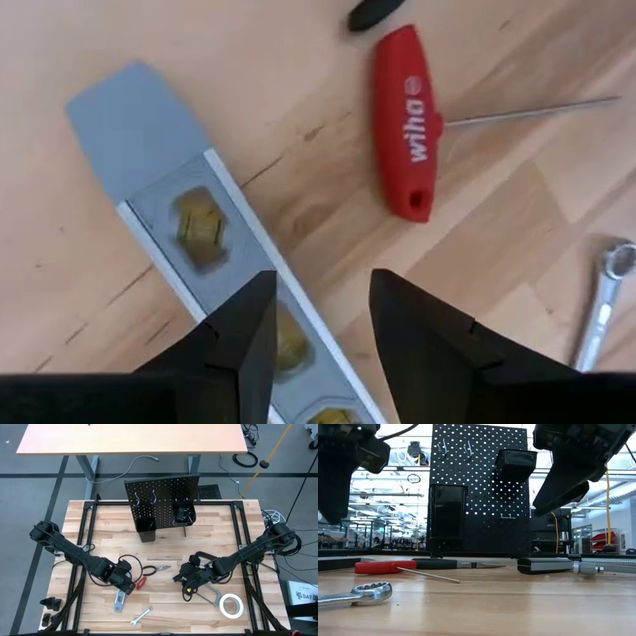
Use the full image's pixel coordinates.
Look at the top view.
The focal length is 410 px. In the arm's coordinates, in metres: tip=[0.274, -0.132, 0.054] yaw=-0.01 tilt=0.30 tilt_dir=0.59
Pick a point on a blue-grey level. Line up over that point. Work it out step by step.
Blue-grey level: at (198, 228)
Going straight down, the gripper lands at: (276, 239)
Error right in the image ~ -0.031 m
Error up in the image ~ 0.009 m
Image right, in the arm's axes = (cos(yaw), sin(yaw)) = (cos(-0.01), sin(-0.01)) = (1.000, -0.010)
Image up, in the arm's axes = (-sin(yaw), cos(yaw)) = (0.010, 1.000)
Move = error right * image right + error up * image up = -0.031 * (1.000, -0.010) + 0.009 * (0.010, 1.000) = (-0.031, 0.009) m
Goal = tip + move = (0.274, -0.132) + (-0.031, 0.009) = (0.243, -0.123) m
Distance to move = sqrt((-0.031)**2 + 0.009**2) = 0.032 m
Lined up to begin with (within 0.02 m)? 0.032 >= 0.02, so no
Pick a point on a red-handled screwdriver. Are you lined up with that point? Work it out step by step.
Red-handled screwdriver: at (406, 120)
Going straight down, the gripper lands at: (276, 239)
Error right in the image ~ 0.049 m
Error up in the image ~ 0.047 m
Image right, in the arm's axes = (cos(yaw), sin(yaw)) = (cos(-0.01), sin(-0.01)) = (1.000, -0.010)
Image up, in the arm's axes = (-sin(yaw), cos(yaw)) = (0.010, 1.000)
Move = error right * image right + error up * image up = 0.049 * (1.000, -0.010) + 0.047 * (0.010, 1.000) = (0.049, 0.047) m
Goal = tip + move = (0.274, -0.132) + (0.049, 0.047) = (0.323, -0.085) m
Distance to move = sqrt(0.049**2 + 0.047**2) = 0.068 m
Lined up (within 0.02 m)? 0.068 >= 0.02, so no
